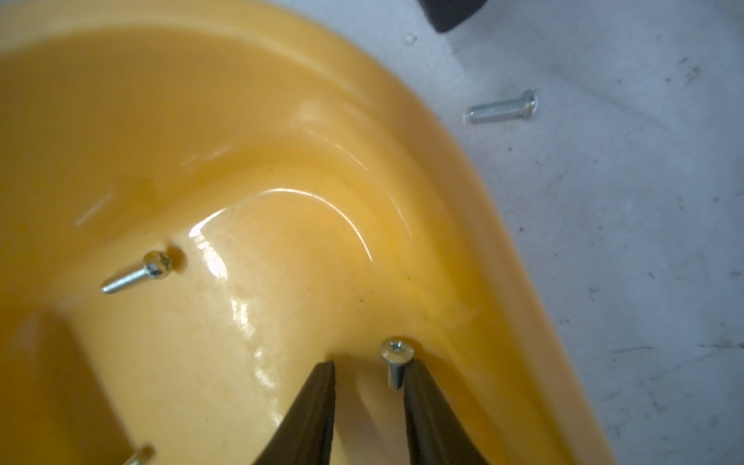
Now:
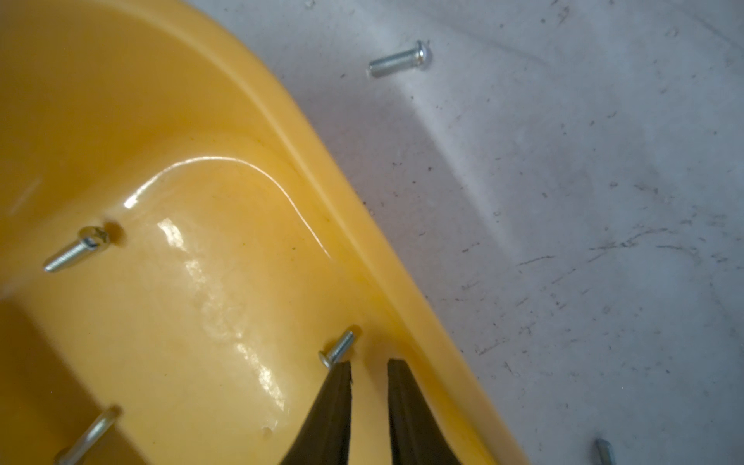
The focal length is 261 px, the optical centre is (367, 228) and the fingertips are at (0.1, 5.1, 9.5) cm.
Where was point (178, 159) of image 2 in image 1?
[254, 189]
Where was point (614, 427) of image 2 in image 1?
out of view
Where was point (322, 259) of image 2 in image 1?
[392, 317]
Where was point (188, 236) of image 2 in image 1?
[251, 273]
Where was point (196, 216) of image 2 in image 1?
[263, 251]
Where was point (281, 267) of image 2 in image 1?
[346, 321]
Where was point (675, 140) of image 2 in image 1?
out of view
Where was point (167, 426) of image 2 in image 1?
out of view
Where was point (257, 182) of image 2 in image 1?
[332, 222]
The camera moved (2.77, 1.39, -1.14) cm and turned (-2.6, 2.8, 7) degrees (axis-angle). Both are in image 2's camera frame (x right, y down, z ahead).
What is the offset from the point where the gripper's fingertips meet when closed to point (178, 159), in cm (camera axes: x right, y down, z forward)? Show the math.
In image 1: (254, 189)
Lens distortion: small
With the camera's turn undone = (254, 189) rotated by (2.6, -2.8, -7) degrees = (233, 191)
Parallax in x = 233 - 178 = 55 px
Pixels from centre = 233 - 367 = -134 px
Depth = (focal length * move right - pixels from centre * move ahead) / parallax = (261 * 2.77 - (-134) * (-1.14)) / 55 = (722.97 - 152.76) / 55 = 570.21 / 55 = 10.4 cm
Right of the camera: about -7.5 cm
Down from the camera: about -2.6 cm
Offset = (right, down, depth) - fingertips = (-7.5, -2.6, 10.4) - (0.1, 5.1, 9.5) = (-7.6, -7.7, 0.9) cm
If I closed now, would that point be between the fingertips? no
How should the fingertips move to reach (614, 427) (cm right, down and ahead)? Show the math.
In image 1: out of view, so can't triangulate
Depth: about 13.5 cm
Right of the camera: about 12.8 cm
Down from the camera: about 9.6 cm
Offset = (right, down, depth) - fingertips = (12.8, 9.6, 13.5) - (0.1, 5.1, 9.5) = (12.7, 4.5, 4.0) cm
If I closed now, would that point be between the fingertips? no
